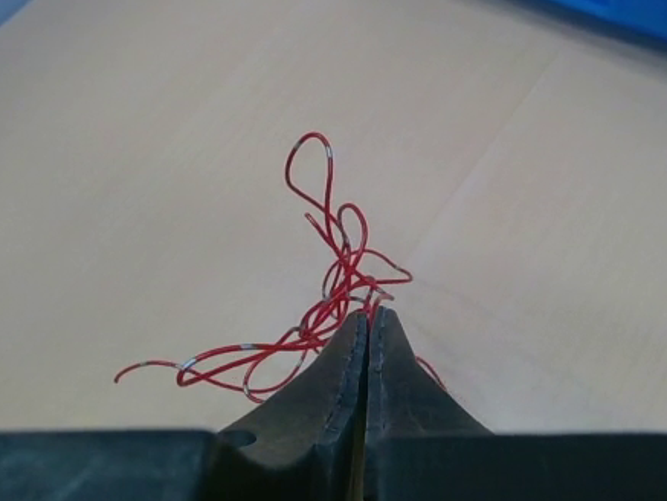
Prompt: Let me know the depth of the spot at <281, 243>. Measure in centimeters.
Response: 33.0 cm

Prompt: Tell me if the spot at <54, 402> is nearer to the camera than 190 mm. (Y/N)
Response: N

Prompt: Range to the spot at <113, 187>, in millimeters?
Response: 403 mm

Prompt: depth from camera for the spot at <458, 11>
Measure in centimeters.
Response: 37.9 cm

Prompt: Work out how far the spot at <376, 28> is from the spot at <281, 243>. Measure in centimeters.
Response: 16.9 cm

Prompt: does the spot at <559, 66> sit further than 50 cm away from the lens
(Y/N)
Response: N

